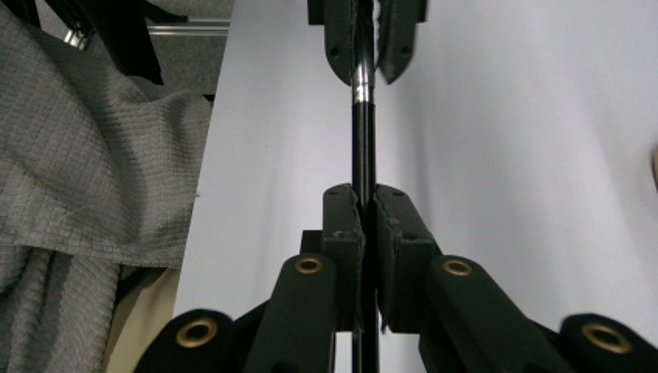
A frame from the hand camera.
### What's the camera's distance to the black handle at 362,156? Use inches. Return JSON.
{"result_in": 4.0}

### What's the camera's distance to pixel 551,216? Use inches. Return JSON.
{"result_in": 8.6}

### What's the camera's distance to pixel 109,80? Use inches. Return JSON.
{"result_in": 13.2}

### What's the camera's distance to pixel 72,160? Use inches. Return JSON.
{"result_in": 10.9}

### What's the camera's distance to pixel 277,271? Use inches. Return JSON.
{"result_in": 8.2}

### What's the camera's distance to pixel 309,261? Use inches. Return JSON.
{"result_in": 2.9}

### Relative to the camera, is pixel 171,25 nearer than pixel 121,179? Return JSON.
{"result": false}

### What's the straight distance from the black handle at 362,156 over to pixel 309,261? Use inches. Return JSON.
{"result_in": 1.6}

